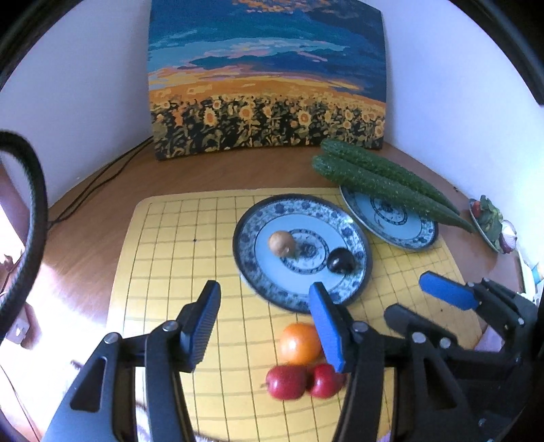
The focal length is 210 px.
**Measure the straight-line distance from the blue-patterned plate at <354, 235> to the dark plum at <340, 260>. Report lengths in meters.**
Approximately 0.058 meters

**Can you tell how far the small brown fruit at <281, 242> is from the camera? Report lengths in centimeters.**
Approximately 19.3 centimeters

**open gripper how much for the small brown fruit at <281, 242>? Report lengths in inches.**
Approximately 1.1 inches

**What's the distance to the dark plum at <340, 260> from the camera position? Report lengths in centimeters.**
Approximately 18.7 centimeters

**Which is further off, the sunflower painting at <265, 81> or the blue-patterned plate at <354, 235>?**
The sunflower painting

